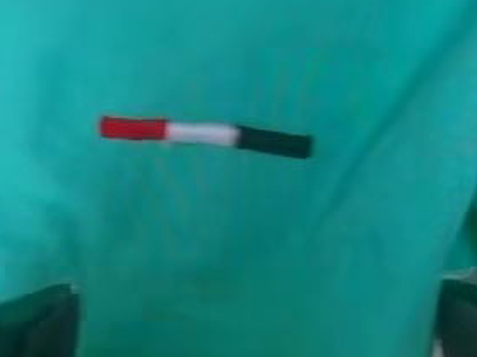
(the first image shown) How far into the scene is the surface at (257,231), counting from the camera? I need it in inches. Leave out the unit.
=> 4
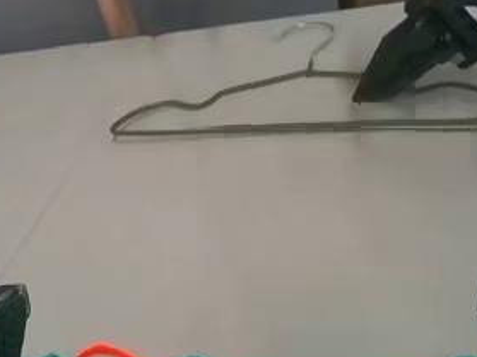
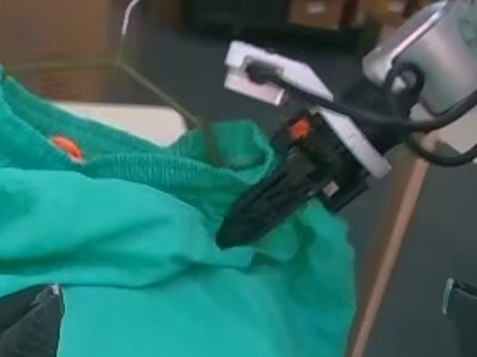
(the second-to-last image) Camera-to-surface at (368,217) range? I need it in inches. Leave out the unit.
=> 15
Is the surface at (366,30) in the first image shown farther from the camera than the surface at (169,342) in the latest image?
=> No.
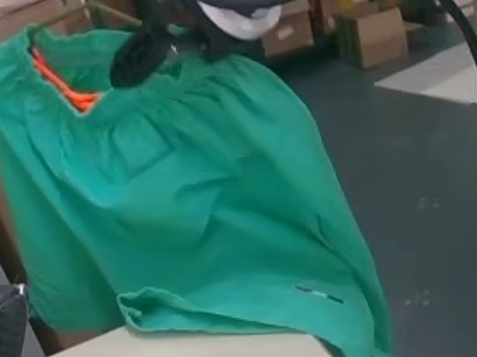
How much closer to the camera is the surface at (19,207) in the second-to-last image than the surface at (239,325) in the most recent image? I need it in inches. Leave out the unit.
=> 4
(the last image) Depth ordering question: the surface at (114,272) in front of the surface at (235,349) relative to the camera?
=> No.
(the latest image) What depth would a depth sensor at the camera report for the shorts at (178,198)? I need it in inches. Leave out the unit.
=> 20
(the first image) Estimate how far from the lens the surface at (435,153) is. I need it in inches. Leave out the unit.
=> 4
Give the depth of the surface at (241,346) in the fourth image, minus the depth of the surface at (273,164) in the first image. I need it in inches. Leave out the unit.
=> 14
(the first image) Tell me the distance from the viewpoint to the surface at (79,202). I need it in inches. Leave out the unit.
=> 4
